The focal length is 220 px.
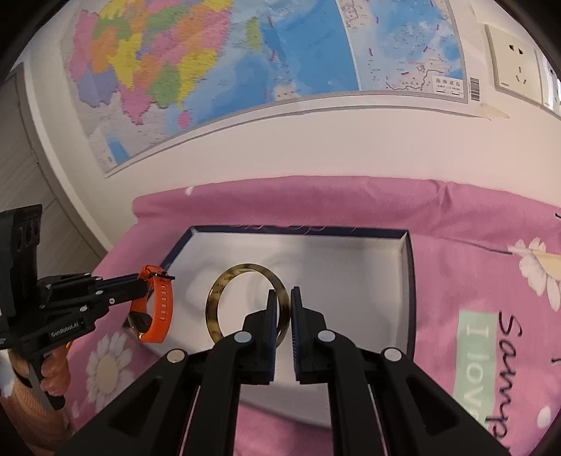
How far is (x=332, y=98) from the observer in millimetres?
207

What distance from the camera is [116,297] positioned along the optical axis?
139mm

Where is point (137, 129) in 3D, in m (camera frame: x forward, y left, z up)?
(0.342, 0.314, 0.246)

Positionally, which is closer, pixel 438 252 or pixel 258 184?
pixel 438 252

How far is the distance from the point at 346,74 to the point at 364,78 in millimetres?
20

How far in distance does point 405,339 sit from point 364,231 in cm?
11.7

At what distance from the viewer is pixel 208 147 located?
0.327 m

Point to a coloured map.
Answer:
(210, 63)

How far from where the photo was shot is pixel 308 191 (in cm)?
29.5

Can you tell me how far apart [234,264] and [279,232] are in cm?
7.1

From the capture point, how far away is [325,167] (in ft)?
0.923

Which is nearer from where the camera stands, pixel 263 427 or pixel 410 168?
pixel 263 427

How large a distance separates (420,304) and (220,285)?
0.579 ft

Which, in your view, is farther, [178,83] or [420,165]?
[178,83]

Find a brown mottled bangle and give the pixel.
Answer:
(219, 291)

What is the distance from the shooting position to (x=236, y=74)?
218 mm

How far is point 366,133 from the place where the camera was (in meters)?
0.223

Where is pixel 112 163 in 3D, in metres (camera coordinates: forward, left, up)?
(0.468, 0.515, 0.242)

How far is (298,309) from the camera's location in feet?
0.322
